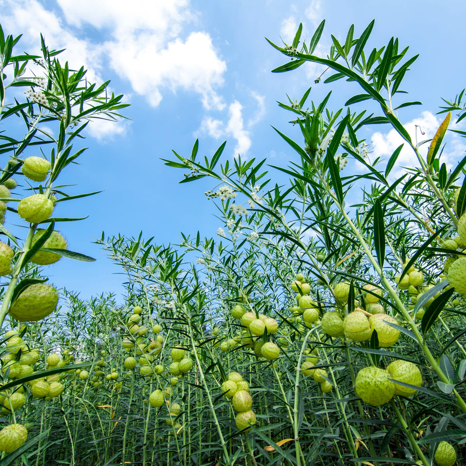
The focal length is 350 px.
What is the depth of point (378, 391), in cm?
42.1
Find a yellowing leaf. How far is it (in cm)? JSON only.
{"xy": [438, 139], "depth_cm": 43.6}
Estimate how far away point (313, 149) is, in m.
0.567
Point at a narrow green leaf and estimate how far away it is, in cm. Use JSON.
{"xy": [39, 376], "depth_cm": 31.6}
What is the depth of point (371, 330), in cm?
47.1
